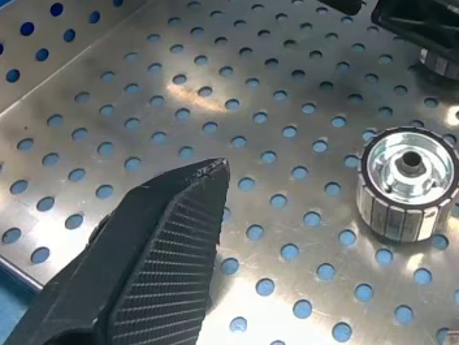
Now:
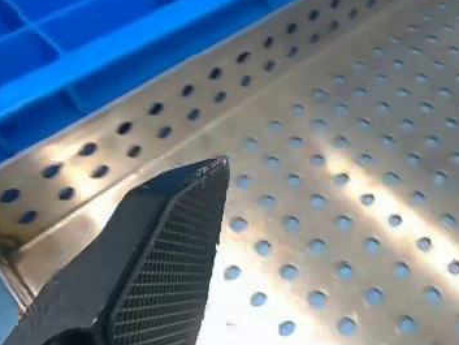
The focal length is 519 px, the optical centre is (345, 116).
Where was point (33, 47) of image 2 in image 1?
out of view
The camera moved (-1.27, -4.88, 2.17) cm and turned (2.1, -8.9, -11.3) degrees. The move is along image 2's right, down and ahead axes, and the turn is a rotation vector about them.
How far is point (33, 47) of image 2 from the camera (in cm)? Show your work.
In image 1: out of view, so can't triangulate
Depth by eye ≈ 23.5 cm
